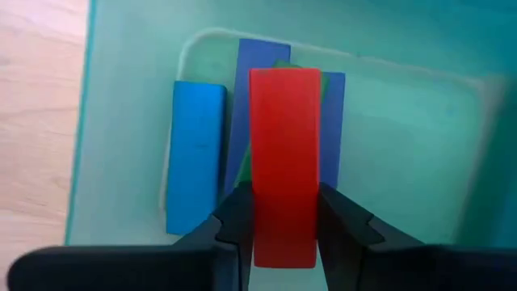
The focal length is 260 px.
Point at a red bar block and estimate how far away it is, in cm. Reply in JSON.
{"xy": [282, 169], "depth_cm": 9.2}
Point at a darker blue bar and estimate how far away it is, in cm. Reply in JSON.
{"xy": [331, 121], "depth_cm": 12.3}
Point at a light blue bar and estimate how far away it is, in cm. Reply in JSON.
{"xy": [194, 153], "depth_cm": 12.6}
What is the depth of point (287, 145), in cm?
9.1
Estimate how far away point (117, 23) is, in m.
0.133
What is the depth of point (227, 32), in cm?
13.5
